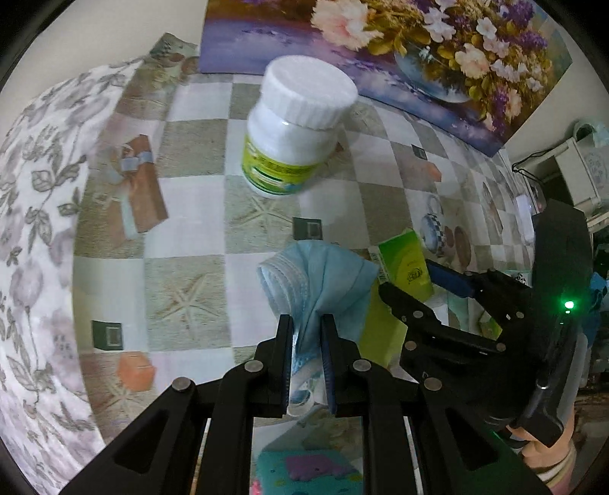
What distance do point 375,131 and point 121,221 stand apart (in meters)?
0.28

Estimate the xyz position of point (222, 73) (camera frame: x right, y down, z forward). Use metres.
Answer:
(-0.095, -0.223, 0.197)

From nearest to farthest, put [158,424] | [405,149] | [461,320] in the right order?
1. [158,424]
2. [461,320]
3. [405,149]

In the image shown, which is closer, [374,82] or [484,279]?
[484,279]

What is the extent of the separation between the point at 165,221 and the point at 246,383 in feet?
0.47

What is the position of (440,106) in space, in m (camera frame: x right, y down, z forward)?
(0.222, -0.251, 0.266)

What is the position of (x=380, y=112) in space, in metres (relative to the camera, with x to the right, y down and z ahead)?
(0.105, -0.203, 0.258)

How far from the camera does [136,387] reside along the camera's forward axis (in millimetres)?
117

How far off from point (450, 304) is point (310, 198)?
0.19 meters

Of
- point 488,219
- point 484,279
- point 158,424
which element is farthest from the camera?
point 488,219

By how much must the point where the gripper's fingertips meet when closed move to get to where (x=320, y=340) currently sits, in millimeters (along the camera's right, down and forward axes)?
(9, 4, -20)

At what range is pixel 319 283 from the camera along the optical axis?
123 millimetres

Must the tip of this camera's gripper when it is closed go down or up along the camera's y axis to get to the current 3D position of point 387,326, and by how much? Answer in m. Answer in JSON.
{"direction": "down", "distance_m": 0.023}

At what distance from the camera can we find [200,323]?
148mm

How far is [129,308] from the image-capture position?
12.9 cm

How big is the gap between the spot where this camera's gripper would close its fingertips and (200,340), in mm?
75

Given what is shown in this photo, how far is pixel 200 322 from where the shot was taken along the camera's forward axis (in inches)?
5.83

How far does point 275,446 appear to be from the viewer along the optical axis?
0.14 metres

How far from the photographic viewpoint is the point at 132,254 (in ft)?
0.45

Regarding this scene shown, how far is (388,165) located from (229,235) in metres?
0.19

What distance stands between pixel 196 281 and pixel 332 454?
174mm

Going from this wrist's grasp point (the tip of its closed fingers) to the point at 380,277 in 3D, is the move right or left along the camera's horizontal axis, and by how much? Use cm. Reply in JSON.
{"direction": "right", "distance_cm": 6.3}

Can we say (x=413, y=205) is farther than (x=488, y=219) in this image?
No

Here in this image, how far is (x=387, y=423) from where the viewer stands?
0.154 ft

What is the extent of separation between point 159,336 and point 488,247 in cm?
41.9

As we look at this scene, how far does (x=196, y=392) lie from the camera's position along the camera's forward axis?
61 millimetres
